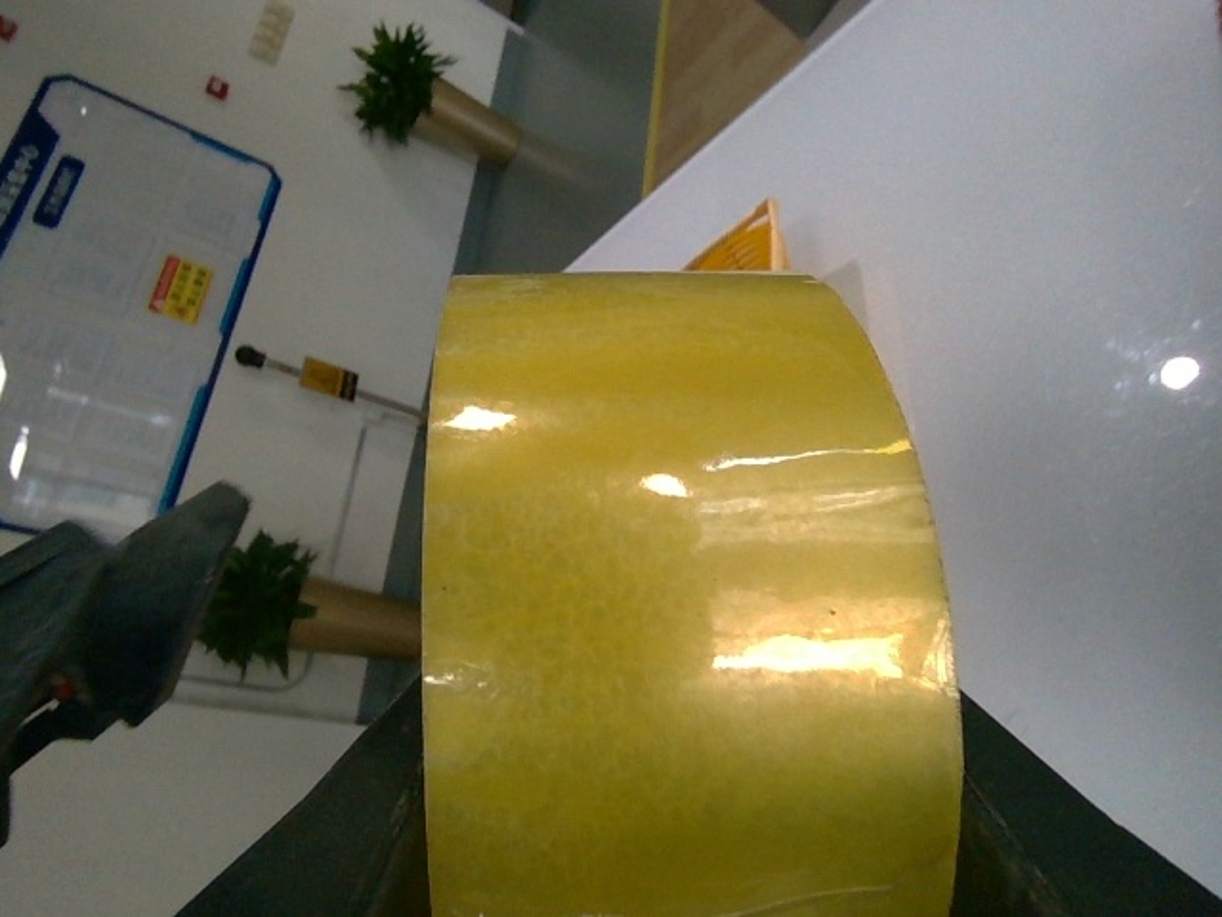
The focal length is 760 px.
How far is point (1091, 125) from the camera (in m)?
0.414
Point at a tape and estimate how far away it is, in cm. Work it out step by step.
Position in the image: (688, 612)
Endpoints: (422, 595), (946, 595)
Span in the image = 946 − 422 = 524 px
Actual span ≈ 4.7 cm
Depth = focal length × actual span ÷ span in the image = 760 × 4.7 ÷ 524 = 6.8 cm
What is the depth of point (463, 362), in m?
0.077
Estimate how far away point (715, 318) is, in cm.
8.4
